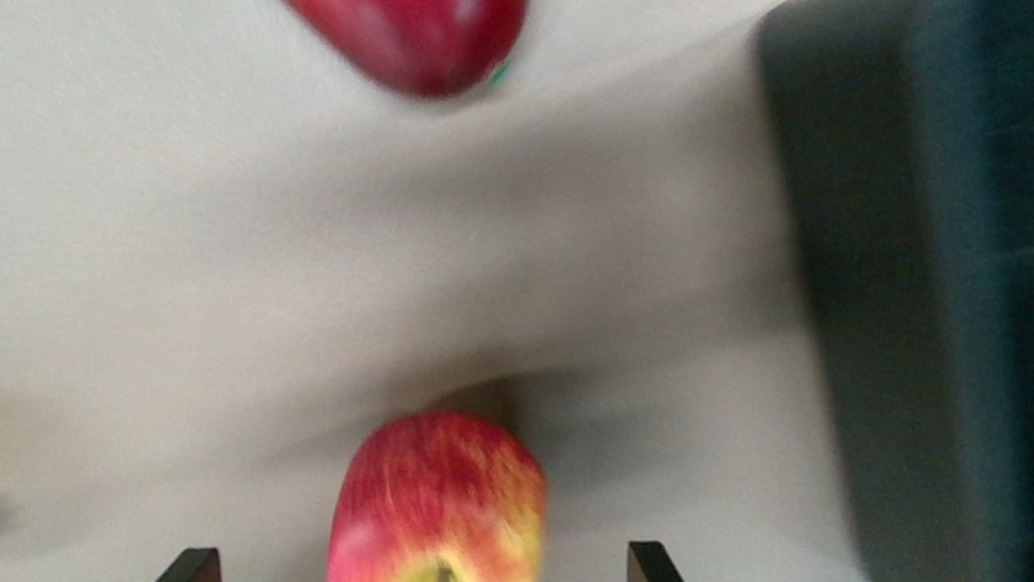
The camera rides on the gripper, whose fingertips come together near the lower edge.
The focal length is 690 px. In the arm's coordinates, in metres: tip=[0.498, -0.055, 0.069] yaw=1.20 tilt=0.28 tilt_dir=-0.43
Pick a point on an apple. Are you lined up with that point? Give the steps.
Apple: at (440, 504)
Spot straight below the gripper: (437, 478)
Offset right in the picture ≈ 0.002 m
Offset up in the picture ≈ -0.005 m
Picture right, in the arm's axes = (cos(yaw), sin(yaw)) = (cos(1.20), sin(1.20)) = (0.362, 0.932)
Picture up, in the arm's axes = (-sin(yaw), cos(yaw)) = (-0.932, 0.362)
Move = offset right * picture right + offset up * picture up = 0.002 * (0.362, 0.932) + (-0.005) * (-0.932, 0.362) = (0.005, 0.000) m
New position = tip + move = (0.498, -0.055) + (0.005, 0.000) = (0.503, -0.055) m
Length of the move = sqrt(0.005^2 + 0.000^2) = 0.005 m
Lined up (within 0.02 m)? 0.005 < 0.02, so yes
